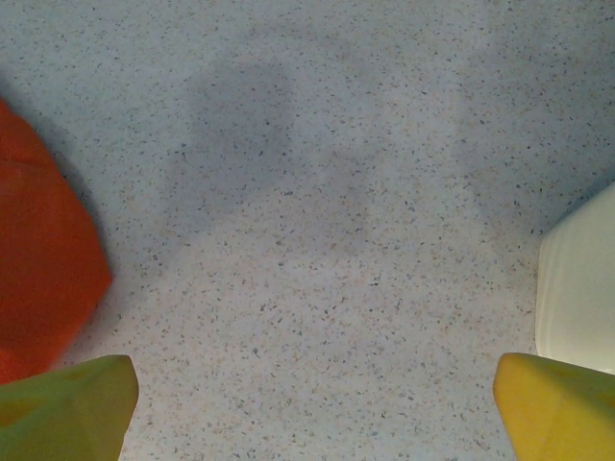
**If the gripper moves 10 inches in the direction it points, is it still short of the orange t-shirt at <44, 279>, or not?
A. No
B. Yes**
A.

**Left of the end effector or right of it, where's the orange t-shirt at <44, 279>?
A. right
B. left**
B.

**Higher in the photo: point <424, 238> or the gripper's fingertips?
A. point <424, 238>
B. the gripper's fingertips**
A.

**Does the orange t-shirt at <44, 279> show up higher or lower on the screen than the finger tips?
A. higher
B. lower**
A.

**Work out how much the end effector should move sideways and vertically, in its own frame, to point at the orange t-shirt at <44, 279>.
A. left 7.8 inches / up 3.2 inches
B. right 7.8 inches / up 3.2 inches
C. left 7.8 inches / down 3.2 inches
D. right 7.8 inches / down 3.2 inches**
C.

